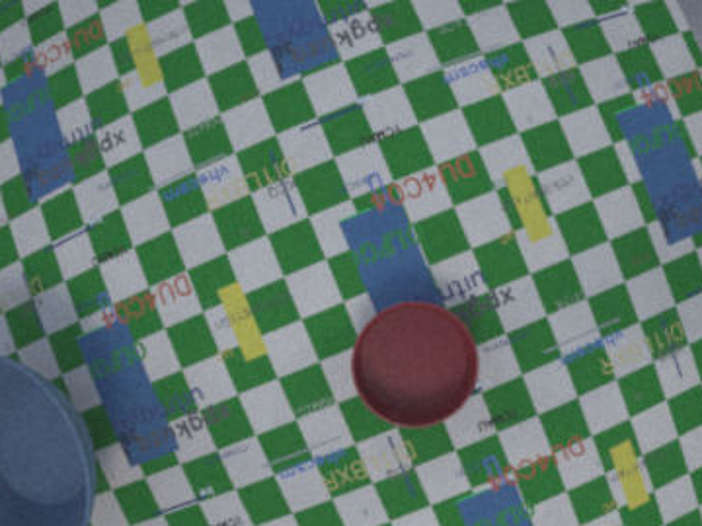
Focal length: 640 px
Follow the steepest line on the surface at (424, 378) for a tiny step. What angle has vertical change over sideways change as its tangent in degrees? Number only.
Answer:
0
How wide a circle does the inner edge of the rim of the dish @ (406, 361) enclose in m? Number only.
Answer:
0.062
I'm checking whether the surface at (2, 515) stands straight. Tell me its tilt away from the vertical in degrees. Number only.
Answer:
28
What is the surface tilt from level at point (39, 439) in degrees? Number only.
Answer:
0
